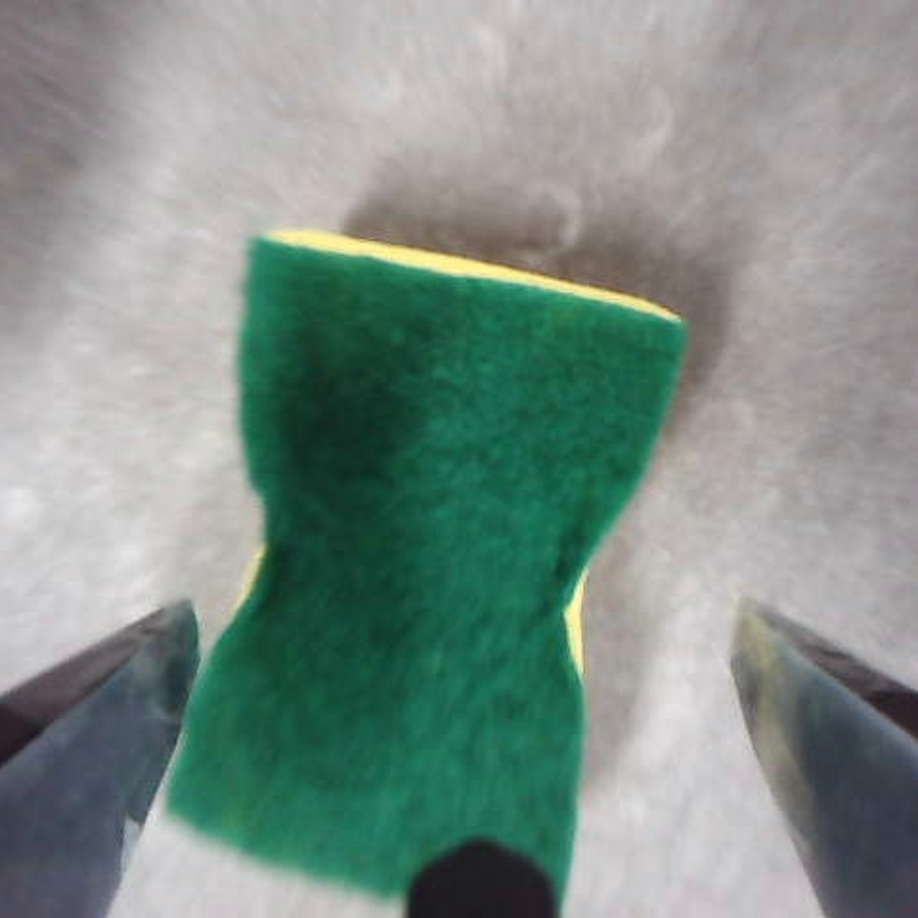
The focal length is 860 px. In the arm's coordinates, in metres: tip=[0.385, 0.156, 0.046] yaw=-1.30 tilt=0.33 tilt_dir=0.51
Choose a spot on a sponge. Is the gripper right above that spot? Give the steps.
Sponge: at (435, 576)
Where the gripper would land: (465, 623)
Error right in the image ≈ -0.005 m
Error up in the image ≈ 0.008 m
Image right, in the arm's axes = (cos(yaw), sin(yaw)) = (cos(-1.30), sin(-1.30)) = (0.267, -0.964)
Image up, in the arm's axes = (-sin(yaw), cos(yaw)) = (0.964, 0.267)
Move = error right × image right + error up × image up = -0.005 × (0.267, -0.964) + 0.008 × (0.964, 0.267) = (0.006, 0.007) m
Goal = tip + move = (0.385, 0.156) + (0.006, 0.007) = (0.391, 0.163) m
Distance to move = √(0.006² + 0.007²) = 0.009 m
Lined up (within 0.02 m)? 0.009 < 0.02, so yes
